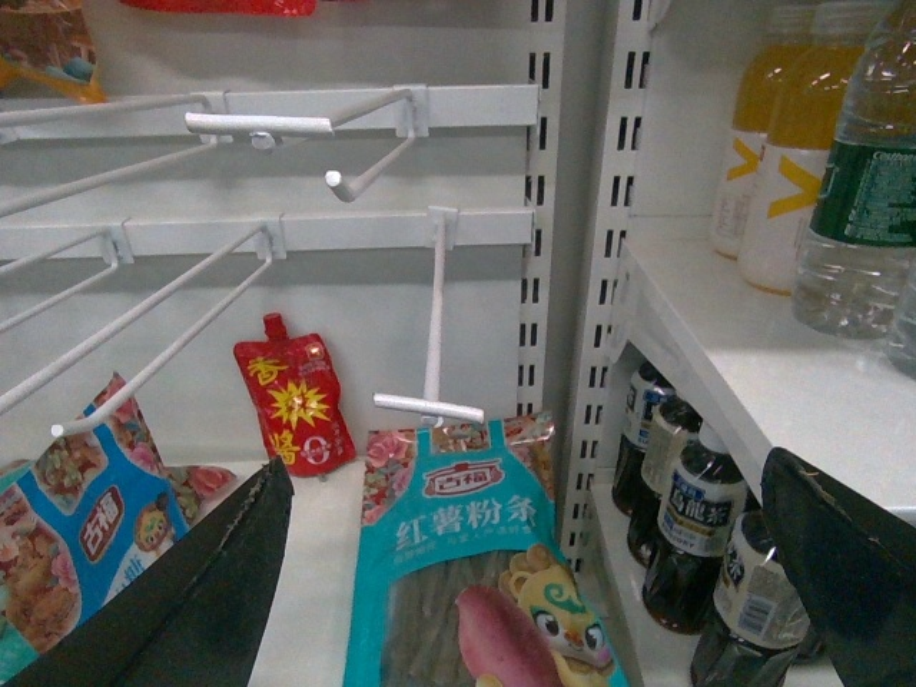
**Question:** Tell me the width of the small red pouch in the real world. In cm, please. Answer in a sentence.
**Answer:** The span of the small red pouch from edge to edge is 9.0 centimetres.

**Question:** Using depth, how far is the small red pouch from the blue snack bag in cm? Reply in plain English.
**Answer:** Straight-line distance, the small red pouch to the blue snack bag: 26.5 centimetres.

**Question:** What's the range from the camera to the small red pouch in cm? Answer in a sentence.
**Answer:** The depth of the small red pouch is 57.9 centimetres.

